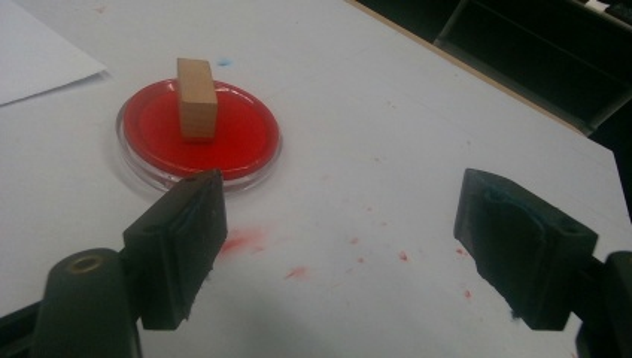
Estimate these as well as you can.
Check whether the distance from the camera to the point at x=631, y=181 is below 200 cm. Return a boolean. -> True
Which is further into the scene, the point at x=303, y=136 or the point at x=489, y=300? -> The point at x=303, y=136.
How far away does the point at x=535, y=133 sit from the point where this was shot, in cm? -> 33.5 cm.
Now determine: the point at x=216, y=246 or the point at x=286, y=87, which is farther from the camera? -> The point at x=286, y=87.
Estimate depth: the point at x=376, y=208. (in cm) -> 18.4 cm.
